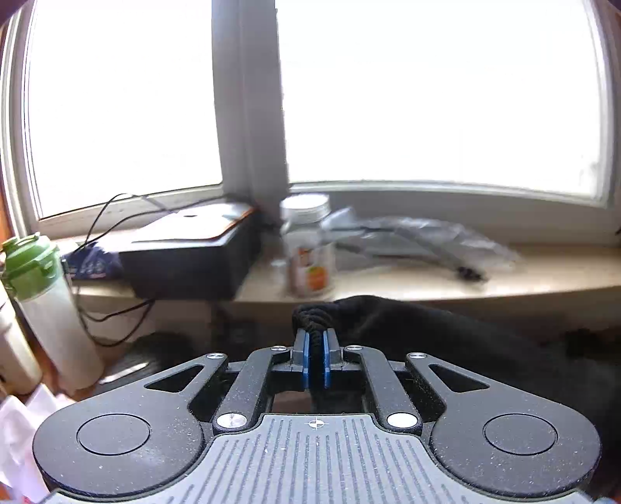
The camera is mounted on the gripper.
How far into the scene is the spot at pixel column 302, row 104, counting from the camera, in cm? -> 33.5
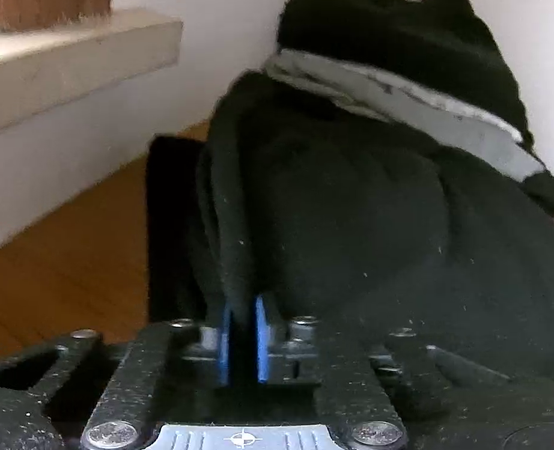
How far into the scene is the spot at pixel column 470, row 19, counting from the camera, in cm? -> 54.8
